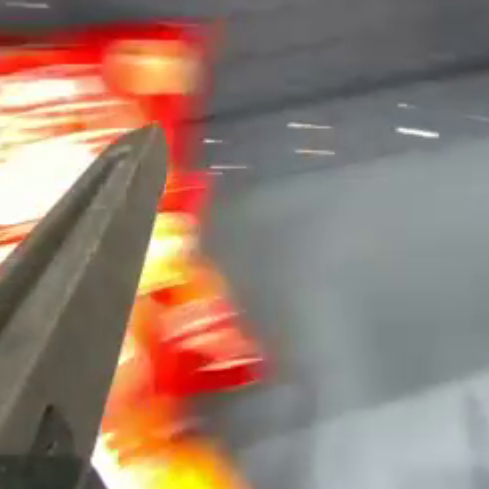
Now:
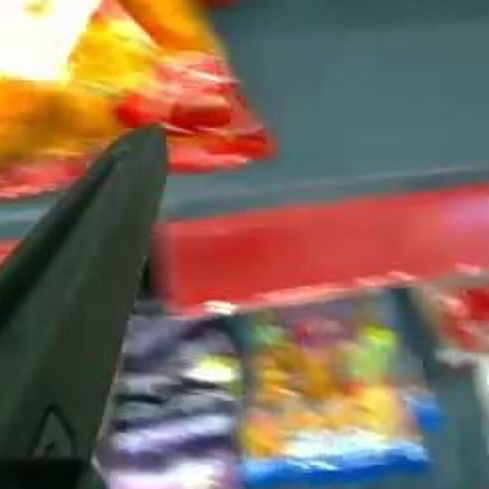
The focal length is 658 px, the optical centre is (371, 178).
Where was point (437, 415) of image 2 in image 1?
out of view
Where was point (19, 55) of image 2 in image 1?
out of view
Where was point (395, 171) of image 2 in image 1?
out of view
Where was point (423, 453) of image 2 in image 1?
out of view
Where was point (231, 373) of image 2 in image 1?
out of view
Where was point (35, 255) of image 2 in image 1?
on the gripper
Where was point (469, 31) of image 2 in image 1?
out of view
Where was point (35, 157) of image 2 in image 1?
out of view
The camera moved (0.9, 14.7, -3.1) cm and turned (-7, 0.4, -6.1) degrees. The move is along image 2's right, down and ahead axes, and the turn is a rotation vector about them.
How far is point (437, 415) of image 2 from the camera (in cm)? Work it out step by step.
In image 1: out of view, so can't triangulate
Estimated depth ≈ 60.7 cm
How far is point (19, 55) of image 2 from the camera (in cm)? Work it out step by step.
In image 1: out of view, so can't triangulate
Estimated depth ≈ 22.0 cm
